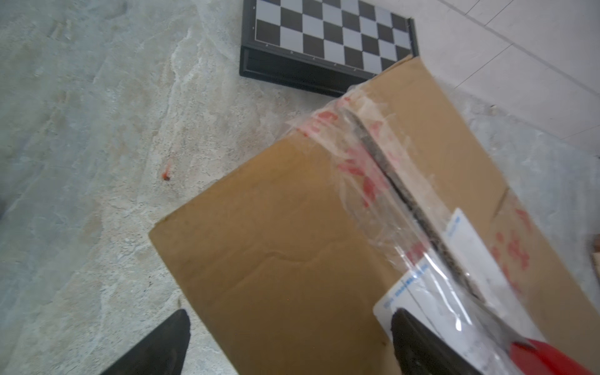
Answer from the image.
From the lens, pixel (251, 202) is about 0.09 metres away.
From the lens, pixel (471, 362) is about 0.09 metres away.
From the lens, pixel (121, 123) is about 0.21 metres away.
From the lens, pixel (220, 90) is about 0.24 metres away.
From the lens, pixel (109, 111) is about 0.21 metres away.
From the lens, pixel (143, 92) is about 0.22 metres away.
